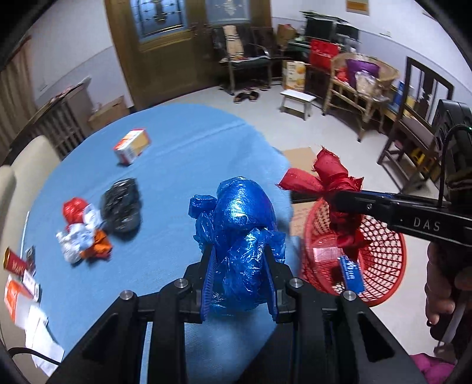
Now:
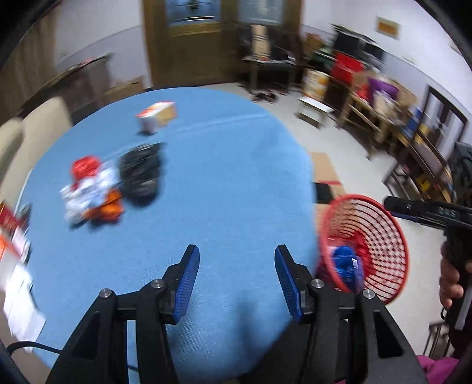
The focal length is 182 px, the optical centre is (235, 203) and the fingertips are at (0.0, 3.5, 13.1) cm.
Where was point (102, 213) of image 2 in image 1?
[94, 251]
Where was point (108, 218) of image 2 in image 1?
[100, 255]
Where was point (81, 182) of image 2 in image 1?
[71, 227]
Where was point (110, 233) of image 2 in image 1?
[104, 268]
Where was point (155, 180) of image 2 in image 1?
[133, 215]
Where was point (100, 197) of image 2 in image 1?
[89, 238]
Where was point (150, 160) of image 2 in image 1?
[125, 198]
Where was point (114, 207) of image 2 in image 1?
[103, 244]
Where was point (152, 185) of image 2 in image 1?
[131, 221]
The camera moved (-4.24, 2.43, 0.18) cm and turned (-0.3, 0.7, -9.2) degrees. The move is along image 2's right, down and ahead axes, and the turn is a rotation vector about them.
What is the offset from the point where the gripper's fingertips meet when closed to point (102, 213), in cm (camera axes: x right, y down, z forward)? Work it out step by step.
Same point in image 1: (94, 251)
Lens distortion: too large to triangulate
Estimated depth: about 21.7 cm
Right of the camera: about -19.9 cm
Down from the camera: about 1.6 cm
From the fingertips = (right, down, depth) - fingertips = (-19.9, 1.6, 21.7) - (0.0, 3.5, 13.1) = (-19.9, -1.9, 8.6) cm
Is that point where the fingertips would close? no
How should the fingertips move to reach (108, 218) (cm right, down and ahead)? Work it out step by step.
Same point in image 1: (100, 255)
Lens distortion: too large to triangulate
Estimated depth: about 22.1 cm
Right of the camera: about -18.9 cm
Down from the camera: about 2.3 cm
From the fingertips = (right, down, depth) - fingertips = (-18.9, 2.3, 22.1) - (0.0, 3.5, 13.1) = (-18.9, -1.2, 9.0) cm
Is that point where the fingertips would close? no
